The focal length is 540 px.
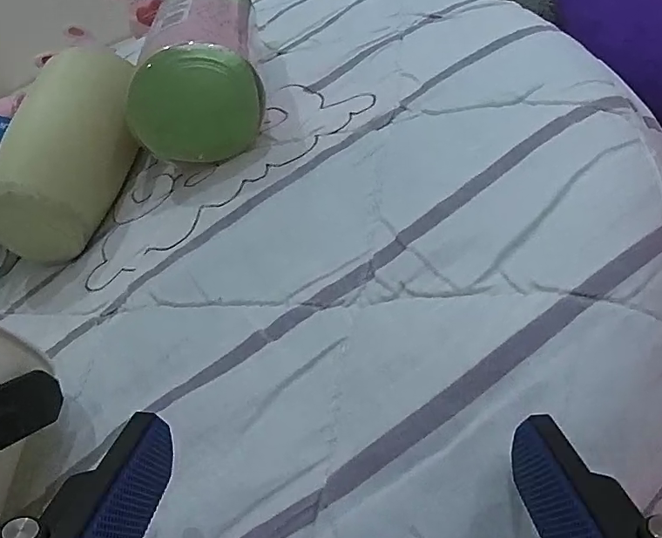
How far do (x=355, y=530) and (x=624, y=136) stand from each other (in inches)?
6.55

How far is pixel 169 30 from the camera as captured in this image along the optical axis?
229 mm

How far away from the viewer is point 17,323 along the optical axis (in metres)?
0.234

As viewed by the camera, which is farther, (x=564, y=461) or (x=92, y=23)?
(x=92, y=23)

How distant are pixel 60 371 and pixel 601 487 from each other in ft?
0.646

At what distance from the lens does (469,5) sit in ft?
0.919

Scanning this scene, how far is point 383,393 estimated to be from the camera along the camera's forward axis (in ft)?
0.461

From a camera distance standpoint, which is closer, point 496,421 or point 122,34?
point 496,421

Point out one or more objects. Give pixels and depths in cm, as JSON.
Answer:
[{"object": "quilt", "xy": [394, 253], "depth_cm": 17.4}]

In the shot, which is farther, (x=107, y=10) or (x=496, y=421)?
(x=107, y=10)

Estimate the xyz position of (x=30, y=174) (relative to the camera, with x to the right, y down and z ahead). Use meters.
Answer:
(-0.138, -0.044, 0.218)

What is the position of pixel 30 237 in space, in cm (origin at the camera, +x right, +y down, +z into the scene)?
(-14.7, -1.6, 23.5)

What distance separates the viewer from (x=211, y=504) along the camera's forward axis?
0.135 metres

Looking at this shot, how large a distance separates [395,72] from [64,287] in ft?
0.628

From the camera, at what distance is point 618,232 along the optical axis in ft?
0.491

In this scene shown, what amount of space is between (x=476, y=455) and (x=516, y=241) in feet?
0.226

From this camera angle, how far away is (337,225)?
0.192 metres

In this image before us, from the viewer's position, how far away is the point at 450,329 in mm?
147
